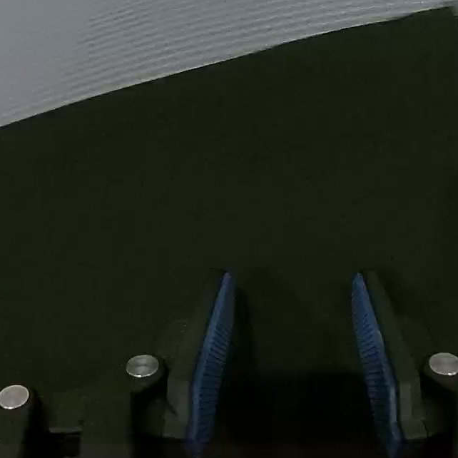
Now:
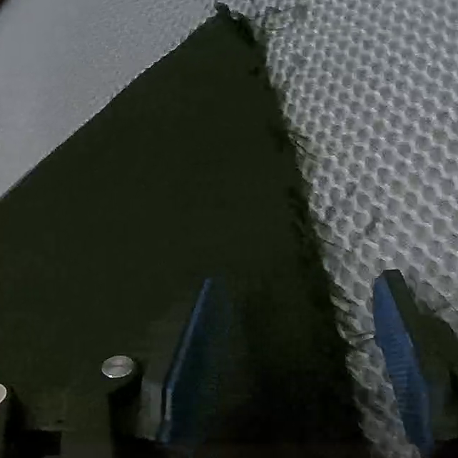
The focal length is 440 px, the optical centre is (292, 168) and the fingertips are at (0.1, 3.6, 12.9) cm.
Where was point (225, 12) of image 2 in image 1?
[450, 11]
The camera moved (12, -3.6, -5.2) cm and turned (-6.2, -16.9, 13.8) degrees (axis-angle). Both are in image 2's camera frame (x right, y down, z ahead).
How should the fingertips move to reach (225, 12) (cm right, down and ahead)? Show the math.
Same point in image 1: (450, 11)
Lens distortion: large, but it mostly cancels out here
Corrected for the turn = (450, 11) rotated by (6.2, 16.9, -13.8) degrees = (571, -135)
Parallax in x = 571 - 225 = 346 px
Pixels from centre = 571 - 292 = 279 px
Depth = (focal length * move right - pixels from centre * move ahead) / parallax = (440 * 12 - 279 * (-5.2)) / 346 = (5280 - (-1450.8)) / 346 = 6730.8 / 346 = 19.5 cm
Right of the camera ~ -3.1 cm
Down from the camera ~ -7.3 cm
Offset = (right, down, depth) - fingertips = (-3.1, -7.3, 19.5) - (0.1, 3.6, 12.9) = (-3.2, -10.9, 6.6) cm
Is that point where the fingertips would close? no
